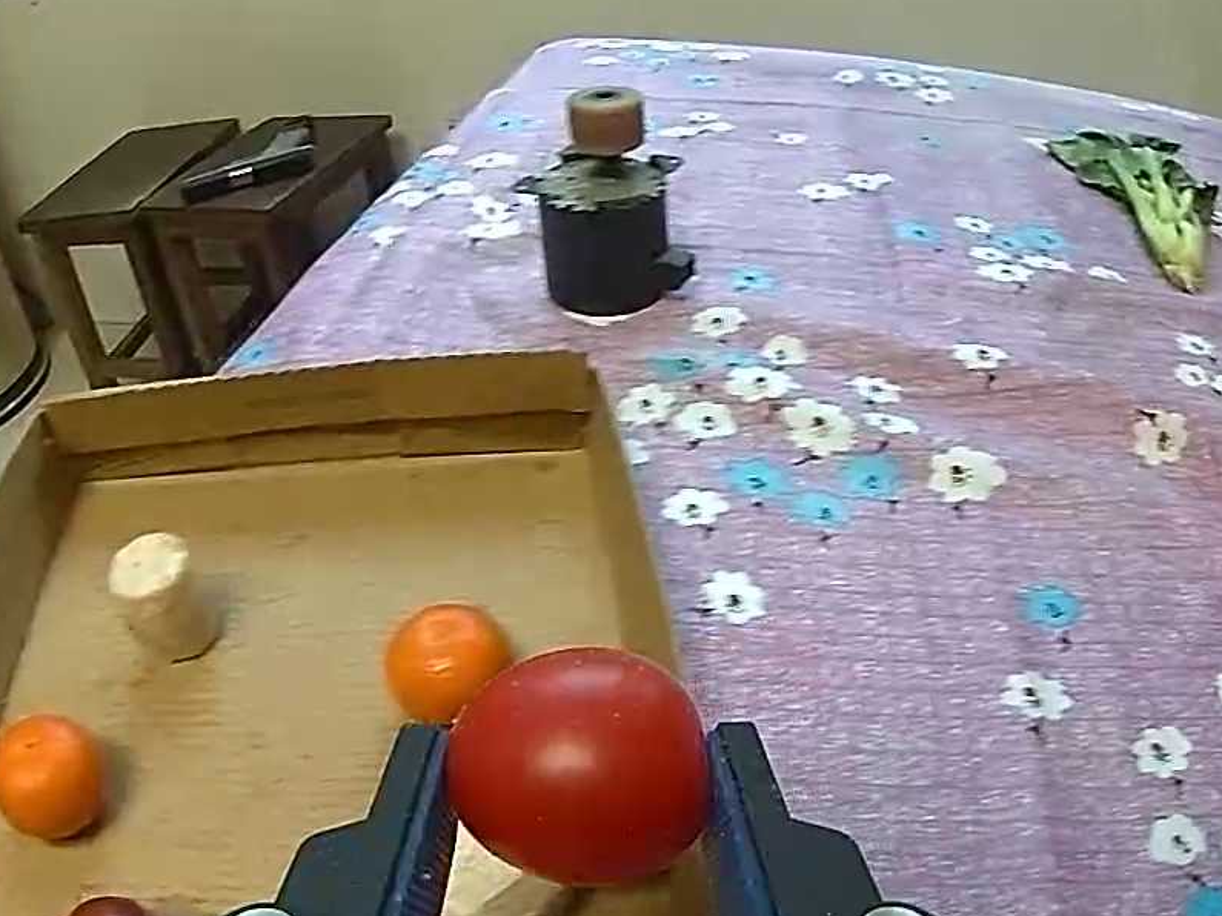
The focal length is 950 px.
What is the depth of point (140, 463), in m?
0.325
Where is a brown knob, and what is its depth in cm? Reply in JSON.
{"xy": [606, 120], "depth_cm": 37.6}
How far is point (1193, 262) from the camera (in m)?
0.412
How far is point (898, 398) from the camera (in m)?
0.358
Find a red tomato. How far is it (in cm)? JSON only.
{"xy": [578, 787], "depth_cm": 10.3}
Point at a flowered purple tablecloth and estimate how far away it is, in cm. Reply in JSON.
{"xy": [1082, 575], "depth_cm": 28.6}
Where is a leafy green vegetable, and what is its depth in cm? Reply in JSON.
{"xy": [1145, 191], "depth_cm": 46.7}
